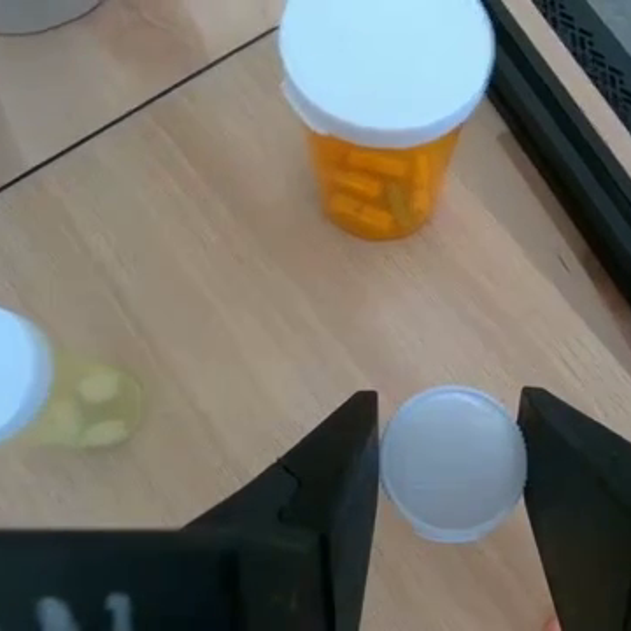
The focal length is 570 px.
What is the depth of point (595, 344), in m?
0.172
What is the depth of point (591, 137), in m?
0.223
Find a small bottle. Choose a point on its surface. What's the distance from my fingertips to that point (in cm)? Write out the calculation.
Where the fingertips would meet: at (444, 415), depth ≈ 10.9 cm
Small bottle: at (449, 463), depth ≈ 10.0 cm
Forward = object depth - fingertip depth = 10.0 - 10.9 = -0.9 cm
Right of the fingertips ≈ 0.0 cm
Down from the fingertips ≈ 0.7 cm
Straight-line distance = √(forward² + right² + down²) = √((-0.9)² + 0.0² + 0.7²) = 1.1 cm
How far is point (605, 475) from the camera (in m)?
0.071
